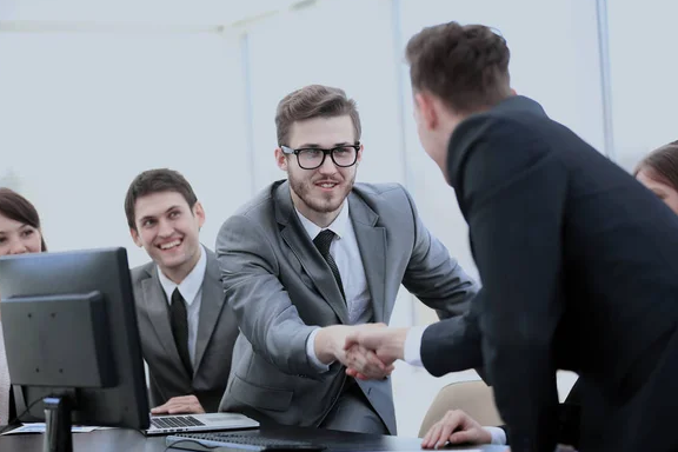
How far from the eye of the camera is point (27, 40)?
8.26 m

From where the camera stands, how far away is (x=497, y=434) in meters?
2.44

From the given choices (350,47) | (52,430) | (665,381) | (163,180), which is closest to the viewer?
(665,381)

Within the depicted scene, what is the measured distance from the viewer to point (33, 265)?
231 cm

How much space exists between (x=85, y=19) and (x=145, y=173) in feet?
15.3

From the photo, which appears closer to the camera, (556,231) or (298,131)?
(556,231)

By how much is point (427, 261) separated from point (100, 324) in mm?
1519

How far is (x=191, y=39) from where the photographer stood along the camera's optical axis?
8896 mm

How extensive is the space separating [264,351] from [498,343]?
1414 mm

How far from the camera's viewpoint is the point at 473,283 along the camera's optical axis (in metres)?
3.42

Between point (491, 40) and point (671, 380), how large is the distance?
0.73 metres

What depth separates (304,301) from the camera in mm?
3140

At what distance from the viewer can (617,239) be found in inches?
65.2

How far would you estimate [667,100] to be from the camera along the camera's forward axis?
4.99m

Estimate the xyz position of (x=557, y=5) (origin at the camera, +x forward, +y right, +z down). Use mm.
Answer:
(5565, 1275, -1289)

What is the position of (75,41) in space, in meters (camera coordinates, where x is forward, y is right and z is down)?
(8.43, -2.33, -1.63)

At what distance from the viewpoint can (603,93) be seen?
542 centimetres

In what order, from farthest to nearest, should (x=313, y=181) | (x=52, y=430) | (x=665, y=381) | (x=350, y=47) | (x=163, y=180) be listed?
(x=350, y=47) > (x=163, y=180) > (x=313, y=181) > (x=52, y=430) > (x=665, y=381)

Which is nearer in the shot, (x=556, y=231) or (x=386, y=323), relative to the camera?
(x=556, y=231)

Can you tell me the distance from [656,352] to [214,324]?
245cm

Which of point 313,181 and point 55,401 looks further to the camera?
point 313,181

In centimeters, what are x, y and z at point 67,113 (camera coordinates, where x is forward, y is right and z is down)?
(838, -239, -99)

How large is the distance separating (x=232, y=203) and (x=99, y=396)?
687 centimetres
